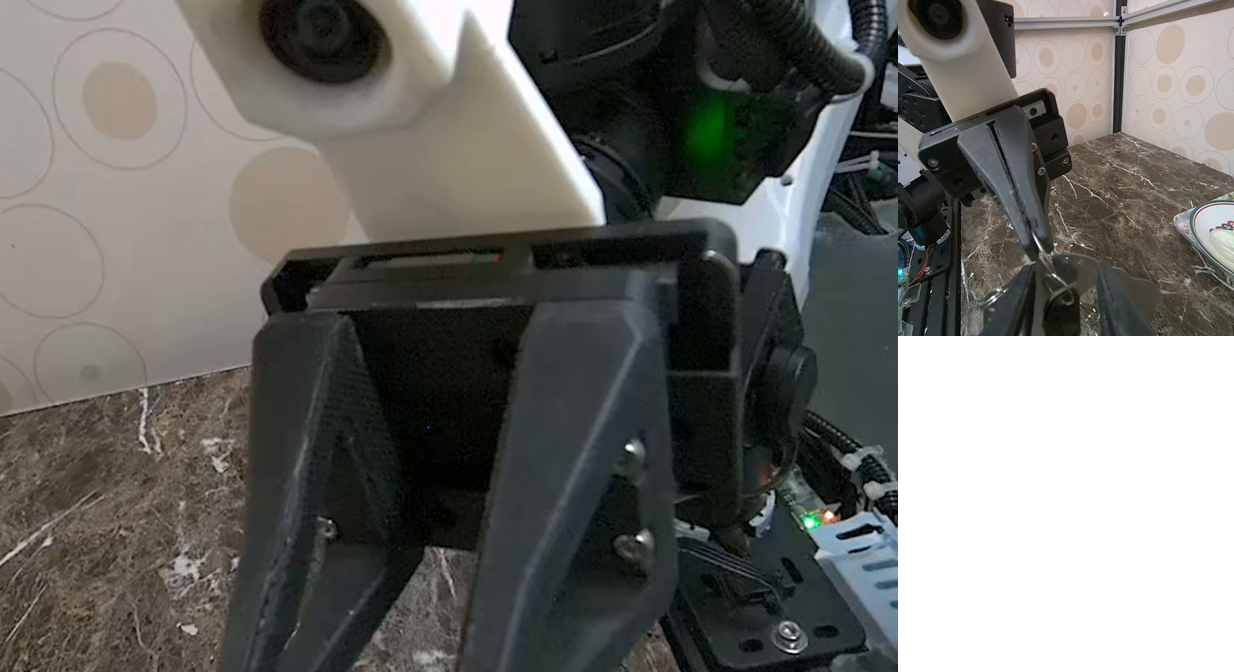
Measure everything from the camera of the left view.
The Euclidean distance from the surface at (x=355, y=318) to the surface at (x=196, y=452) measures 430 mm.
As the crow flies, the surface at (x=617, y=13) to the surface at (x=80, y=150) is 534 mm.
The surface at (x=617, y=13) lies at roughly 192 mm from the camera.
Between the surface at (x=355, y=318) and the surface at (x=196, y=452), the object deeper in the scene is the surface at (x=196, y=452).
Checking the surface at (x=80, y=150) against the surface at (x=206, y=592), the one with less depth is the surface at (x=206, y=592).
